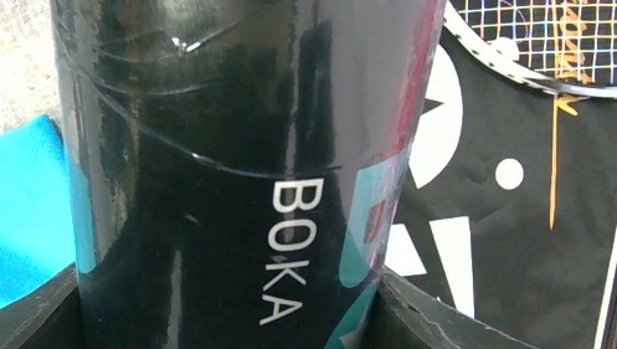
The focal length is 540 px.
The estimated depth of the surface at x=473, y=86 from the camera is 295 mm.
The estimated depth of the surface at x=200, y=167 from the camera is 71 mm.
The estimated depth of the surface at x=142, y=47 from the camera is 65 mm.
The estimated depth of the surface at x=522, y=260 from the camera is 304 mm.
